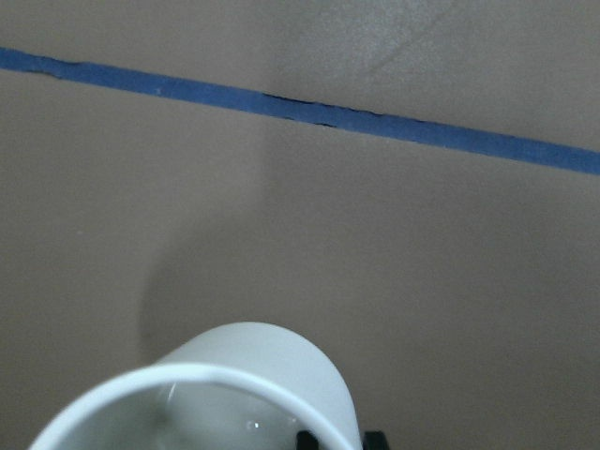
* **camera depth of pixel (110, 195):** 193 millimeters
* **camera depth of pixel (517, 67):** 185 millimeters
* **sensor-to-pixel (469, 221) distance:** 184 millimeters
* **measured depth of pixel (491, 110):** 185 millimeters
